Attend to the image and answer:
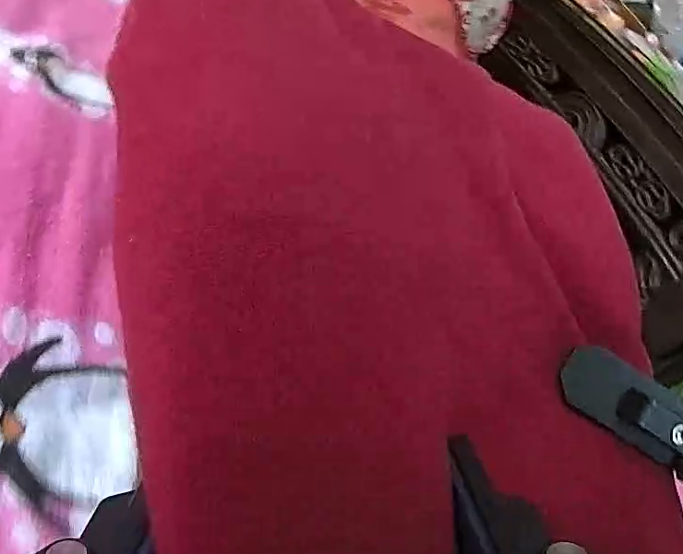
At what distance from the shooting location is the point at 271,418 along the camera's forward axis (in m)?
0.090

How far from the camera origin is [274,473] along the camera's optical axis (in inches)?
3.41

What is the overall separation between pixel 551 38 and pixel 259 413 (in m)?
1.373

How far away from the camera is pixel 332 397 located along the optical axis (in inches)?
3.71

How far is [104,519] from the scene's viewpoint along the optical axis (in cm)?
8.3

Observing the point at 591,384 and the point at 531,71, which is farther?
the point at 531,71

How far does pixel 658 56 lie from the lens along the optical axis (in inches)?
46.13

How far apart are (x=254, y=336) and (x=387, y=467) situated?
0.104ft

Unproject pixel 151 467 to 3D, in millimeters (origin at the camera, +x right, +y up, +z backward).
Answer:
(-31, -31, -86)

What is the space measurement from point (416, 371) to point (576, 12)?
136.0cm

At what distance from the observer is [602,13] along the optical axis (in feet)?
4.073

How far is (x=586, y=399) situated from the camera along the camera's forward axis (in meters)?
0.145

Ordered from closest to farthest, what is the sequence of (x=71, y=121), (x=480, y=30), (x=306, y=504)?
(x=306, y=504), (x=71, y=121), (x=480, y=30)

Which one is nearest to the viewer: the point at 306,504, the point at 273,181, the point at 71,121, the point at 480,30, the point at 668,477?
the point at 306,504

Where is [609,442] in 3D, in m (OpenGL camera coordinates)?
(0.077, -0.046, -0.144)

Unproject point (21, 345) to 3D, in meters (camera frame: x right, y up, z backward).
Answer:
(-0.086, -0.018, -0.135)

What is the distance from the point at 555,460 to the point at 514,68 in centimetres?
133.1

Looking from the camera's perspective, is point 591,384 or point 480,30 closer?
point 591,384

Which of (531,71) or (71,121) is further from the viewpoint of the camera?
(531,71)

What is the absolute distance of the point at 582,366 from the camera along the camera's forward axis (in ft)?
0.484

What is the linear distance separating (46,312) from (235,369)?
0.282ft

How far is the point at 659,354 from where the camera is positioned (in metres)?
1.162

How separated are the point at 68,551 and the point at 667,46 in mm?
2009
